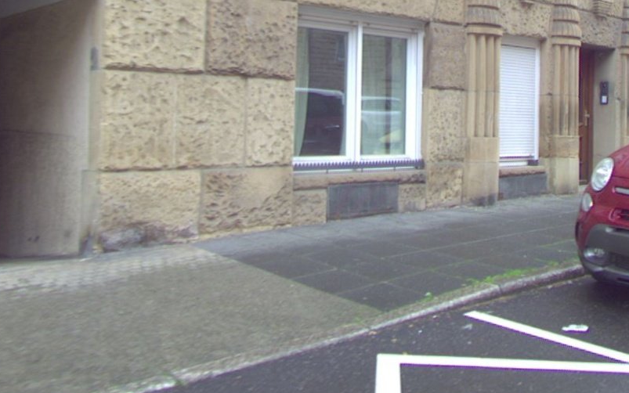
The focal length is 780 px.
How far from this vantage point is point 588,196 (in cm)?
586

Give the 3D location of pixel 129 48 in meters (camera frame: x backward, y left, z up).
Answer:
(-6.61, 1.59, 1.22)

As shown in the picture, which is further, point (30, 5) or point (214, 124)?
point (30, 5)

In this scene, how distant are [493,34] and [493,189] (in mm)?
1846

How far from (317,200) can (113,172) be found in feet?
7.51

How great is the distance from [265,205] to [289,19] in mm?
1795

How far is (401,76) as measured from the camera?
9482 millimetres

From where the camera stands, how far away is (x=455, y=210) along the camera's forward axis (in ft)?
29.4

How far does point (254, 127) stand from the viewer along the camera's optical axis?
7532 mm

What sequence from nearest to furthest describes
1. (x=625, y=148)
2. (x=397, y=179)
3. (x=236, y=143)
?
(x=625, y=148) < (x=236, y=143) < (x=397, y=179)

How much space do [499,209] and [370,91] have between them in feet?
6.69

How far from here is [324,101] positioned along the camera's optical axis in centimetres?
1195

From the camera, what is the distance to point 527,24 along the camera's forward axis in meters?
10.2

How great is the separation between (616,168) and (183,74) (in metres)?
3.75

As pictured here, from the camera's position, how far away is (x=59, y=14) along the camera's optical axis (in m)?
7.25

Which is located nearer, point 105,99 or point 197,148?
point 105,99

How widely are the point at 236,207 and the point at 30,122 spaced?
230 cm

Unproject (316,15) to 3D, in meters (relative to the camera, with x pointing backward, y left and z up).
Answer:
(-8.15, -0.02, 1.86)

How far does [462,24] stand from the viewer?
368 inches

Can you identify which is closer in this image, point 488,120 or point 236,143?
point 236,143

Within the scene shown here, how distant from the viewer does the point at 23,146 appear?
314 inches

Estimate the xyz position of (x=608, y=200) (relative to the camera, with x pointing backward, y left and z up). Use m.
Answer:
(-5.56, -2.10, -0.02)

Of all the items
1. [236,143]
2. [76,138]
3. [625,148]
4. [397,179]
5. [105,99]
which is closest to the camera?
[625,148]
